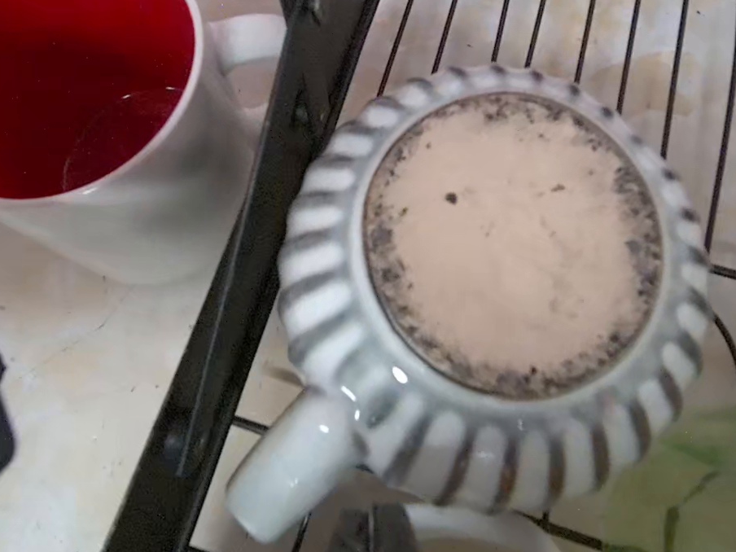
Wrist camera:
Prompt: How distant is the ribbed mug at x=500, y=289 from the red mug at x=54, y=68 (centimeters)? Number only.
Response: 17.7

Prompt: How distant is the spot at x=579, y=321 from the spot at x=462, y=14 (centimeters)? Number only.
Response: 16.0

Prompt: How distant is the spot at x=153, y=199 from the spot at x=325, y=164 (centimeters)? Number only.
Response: 6.4

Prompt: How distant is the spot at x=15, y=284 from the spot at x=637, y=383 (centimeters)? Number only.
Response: 22.3

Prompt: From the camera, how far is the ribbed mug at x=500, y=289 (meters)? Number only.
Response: 0.110

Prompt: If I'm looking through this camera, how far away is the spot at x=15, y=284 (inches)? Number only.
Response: 8.6

